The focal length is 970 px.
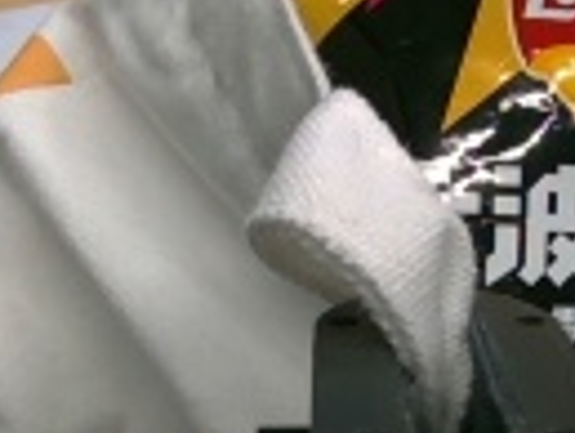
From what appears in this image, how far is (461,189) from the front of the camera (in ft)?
0.588

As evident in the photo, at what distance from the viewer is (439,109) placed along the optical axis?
182mm

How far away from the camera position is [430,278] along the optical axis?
0.102 meters

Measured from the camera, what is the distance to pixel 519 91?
0.600 feet

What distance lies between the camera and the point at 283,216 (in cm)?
10.1

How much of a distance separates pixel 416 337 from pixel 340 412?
17 mm

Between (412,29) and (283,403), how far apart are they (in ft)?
0.268

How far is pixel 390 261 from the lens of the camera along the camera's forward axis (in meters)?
0.100

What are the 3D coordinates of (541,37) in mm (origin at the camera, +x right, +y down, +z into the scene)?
(48, -33, 185)

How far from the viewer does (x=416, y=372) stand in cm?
9.6

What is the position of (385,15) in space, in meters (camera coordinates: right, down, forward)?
(0.019, -0.037, 0.187)

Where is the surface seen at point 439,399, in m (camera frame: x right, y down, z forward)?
(0.015, 0.018, 0.096)

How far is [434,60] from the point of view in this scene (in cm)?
18.4

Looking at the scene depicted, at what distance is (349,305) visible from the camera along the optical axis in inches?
4.19
